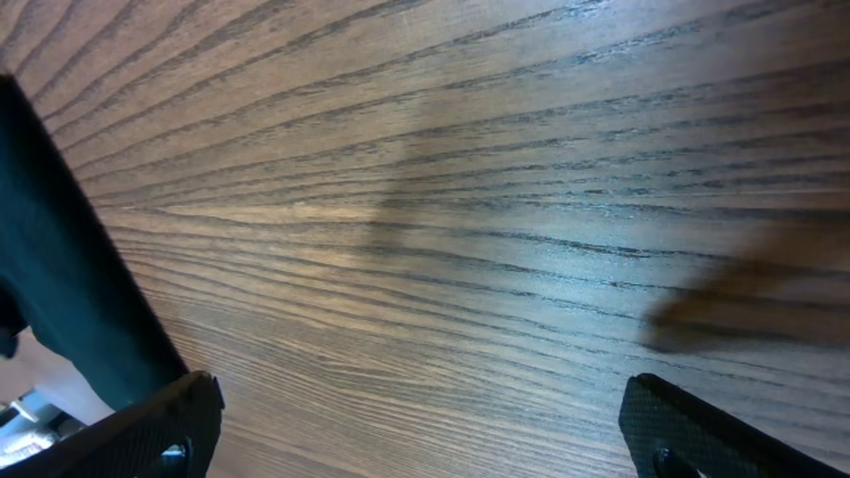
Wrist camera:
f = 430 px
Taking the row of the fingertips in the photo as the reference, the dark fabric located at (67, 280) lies above it.
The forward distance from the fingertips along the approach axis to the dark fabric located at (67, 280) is 13 centimeters.
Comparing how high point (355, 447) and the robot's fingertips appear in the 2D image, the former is lower.
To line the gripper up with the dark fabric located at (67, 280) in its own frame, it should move 19 centimeters to the left and 5 centimeters down.
